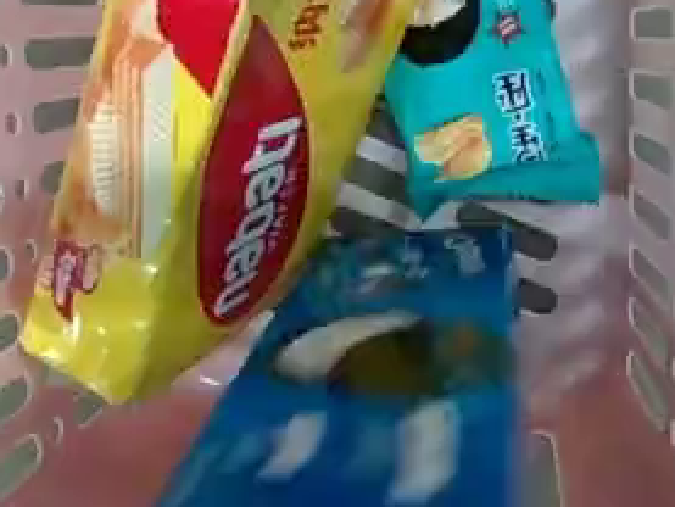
The surface at (337,505) to the surface at (106,252), how far?
A. 0.096 meters
B. 0.046 meters
C. 0.022 meters
A
The surface at (106,76) to the surface at (37,454), how far?
A. 0.110 meters
B. 0.206 meters
A
The surface at (615,476) to the surface at (434,340), how far?
A. 0.086 meters
B. 0.044 meters
C. 0.171 meters
A
Please report the distance between the lens and the surface at (106,76).
A. 0.289 meters
B. 0.428 meters
C. 0.195 meters
C
Camera distance of the surface at (37,454)?
A. 1.124 meters
B. 0.682 meters
C. 0.251 meters
D. 0.414 meters
C
Camera-wise, the surface at (434,340) or the surface at (10,469), which is closer?
A. the surface at (434,340)
B. the surface at (10,469)
A
What distance separates the surface at (337,505) from the camera?
A. 0.103 meters
B. 0.145 meters
C. 0.073 meters
B
